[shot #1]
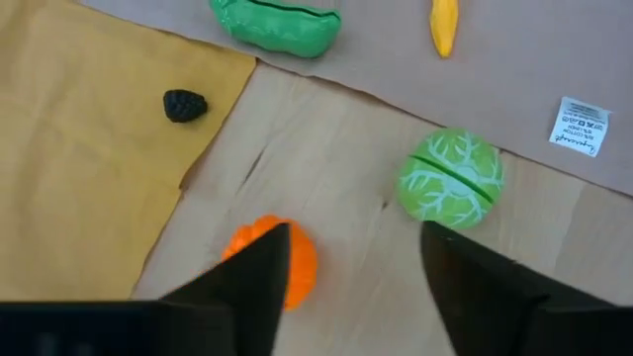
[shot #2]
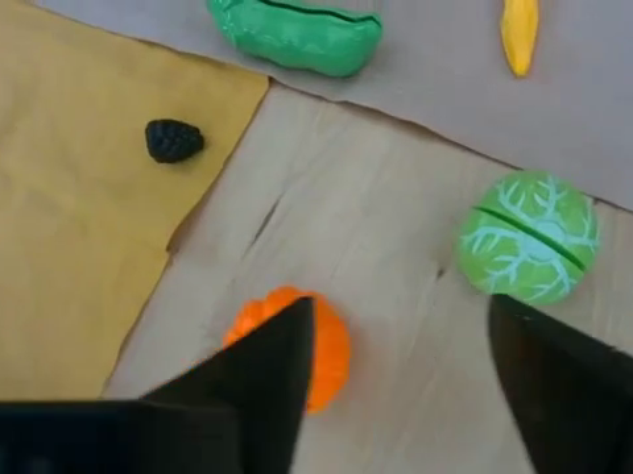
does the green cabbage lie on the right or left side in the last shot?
right

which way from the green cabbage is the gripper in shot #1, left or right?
left

